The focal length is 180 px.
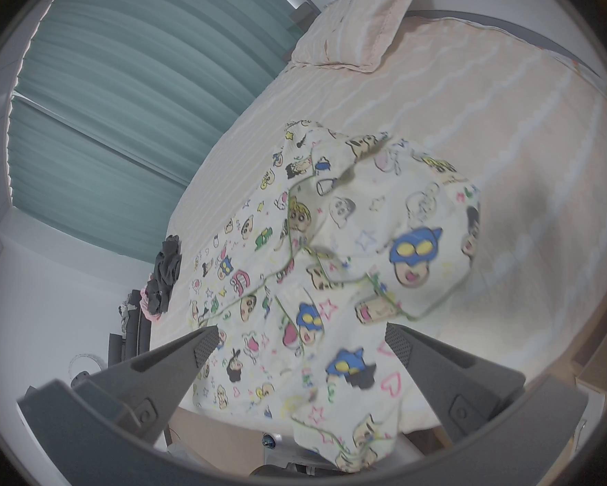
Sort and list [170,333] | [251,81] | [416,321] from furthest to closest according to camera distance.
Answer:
1. [251,81]
2. [170,333]
3. [416,321]

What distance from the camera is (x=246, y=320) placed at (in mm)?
270

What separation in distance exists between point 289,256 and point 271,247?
0.184 feet

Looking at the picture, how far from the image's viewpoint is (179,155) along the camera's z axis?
1279mm

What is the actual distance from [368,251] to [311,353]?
0.125 metres

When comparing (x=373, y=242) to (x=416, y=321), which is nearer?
(x=416, y=321)

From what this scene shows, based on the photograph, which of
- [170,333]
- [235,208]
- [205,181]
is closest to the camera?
[235,208]

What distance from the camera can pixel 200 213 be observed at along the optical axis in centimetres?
69.2

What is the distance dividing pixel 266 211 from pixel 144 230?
226.7cm

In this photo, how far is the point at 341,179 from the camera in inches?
9.01

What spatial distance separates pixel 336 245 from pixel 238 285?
0.210 metres

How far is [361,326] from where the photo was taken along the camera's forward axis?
0.499ft

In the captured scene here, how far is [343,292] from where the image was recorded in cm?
18.2

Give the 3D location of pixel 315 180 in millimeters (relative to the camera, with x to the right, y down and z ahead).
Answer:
(16, -82, 227)

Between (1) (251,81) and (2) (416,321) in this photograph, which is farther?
(1) (251,81)

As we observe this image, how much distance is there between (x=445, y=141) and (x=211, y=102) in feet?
5.190

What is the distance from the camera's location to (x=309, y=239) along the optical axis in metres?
0.236

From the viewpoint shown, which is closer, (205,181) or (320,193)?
(320,193)

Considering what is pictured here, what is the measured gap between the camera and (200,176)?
1025 mm

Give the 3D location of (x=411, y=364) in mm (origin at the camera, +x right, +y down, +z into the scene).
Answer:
(49, 54, 64)

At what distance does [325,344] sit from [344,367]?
0.030 metres

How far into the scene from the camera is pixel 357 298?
0.167 meters

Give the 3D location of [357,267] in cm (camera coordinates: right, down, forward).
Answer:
(5.8, 2.6, 18.6)
